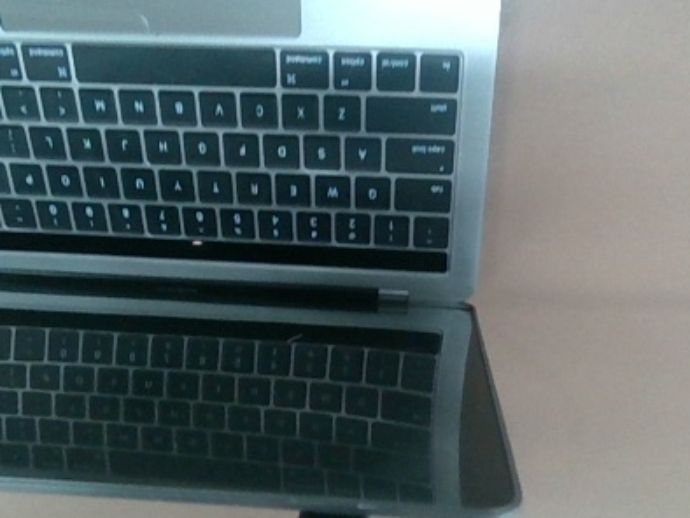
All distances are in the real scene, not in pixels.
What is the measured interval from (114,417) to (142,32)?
0.175 m

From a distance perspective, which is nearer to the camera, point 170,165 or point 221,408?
point 221,408

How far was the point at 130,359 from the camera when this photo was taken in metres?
0.261

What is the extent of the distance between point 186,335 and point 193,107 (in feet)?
0.343

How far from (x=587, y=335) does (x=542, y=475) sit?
3.75 inches

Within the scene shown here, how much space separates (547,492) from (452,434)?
0.722 feet

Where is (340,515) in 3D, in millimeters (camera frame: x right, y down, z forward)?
(-1, 56, 144)

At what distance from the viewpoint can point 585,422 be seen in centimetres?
36.2

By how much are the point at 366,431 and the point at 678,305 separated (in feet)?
0.672

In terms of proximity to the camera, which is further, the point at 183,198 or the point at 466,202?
the point at 183,198

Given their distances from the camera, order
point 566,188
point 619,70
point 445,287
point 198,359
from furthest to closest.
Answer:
1. point 445,287
2. point 566,188
3. point 619,70
4. point 198,359

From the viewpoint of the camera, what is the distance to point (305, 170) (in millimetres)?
321

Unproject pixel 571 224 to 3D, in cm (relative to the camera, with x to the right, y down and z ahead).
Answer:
(10.8, -1.6, 31.9)

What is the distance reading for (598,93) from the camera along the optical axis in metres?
0.294

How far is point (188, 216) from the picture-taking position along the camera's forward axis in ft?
1.107

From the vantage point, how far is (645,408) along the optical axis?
0.354 metres

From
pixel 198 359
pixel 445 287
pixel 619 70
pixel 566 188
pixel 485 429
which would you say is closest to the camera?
pixel 485 429

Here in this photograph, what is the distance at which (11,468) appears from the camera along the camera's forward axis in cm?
18.3

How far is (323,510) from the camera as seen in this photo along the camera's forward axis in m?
0.147

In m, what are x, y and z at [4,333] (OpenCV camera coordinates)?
(-0.143, 0.032, 0.291)

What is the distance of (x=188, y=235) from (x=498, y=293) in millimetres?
157

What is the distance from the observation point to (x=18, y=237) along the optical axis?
35.5 centimetres

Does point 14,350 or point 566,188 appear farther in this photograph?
point 566,188
